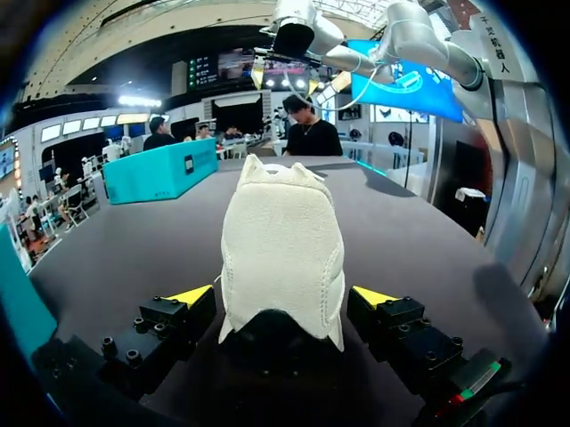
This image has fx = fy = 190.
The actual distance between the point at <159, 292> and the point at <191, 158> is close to 450 millimetres.
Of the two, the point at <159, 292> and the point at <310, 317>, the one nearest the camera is the point at <310, 317>.
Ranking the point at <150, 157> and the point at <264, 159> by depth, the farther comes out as the point at <264, 159>.
